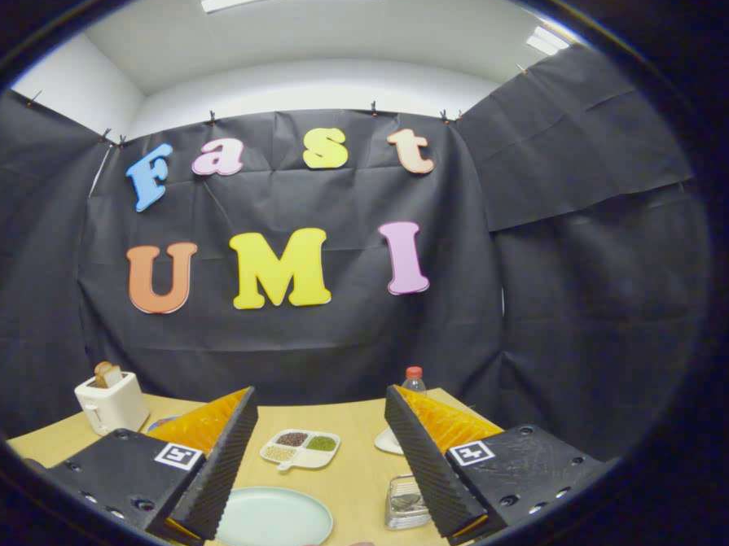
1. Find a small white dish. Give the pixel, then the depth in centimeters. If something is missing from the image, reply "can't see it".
(388, 442), 48 cm
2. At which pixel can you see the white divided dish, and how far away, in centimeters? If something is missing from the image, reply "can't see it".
(301, 450), 43 cm
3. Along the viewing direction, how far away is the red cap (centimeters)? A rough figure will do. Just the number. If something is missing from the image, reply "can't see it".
48
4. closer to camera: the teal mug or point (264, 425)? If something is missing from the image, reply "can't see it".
can't see it
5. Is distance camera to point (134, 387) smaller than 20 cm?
no
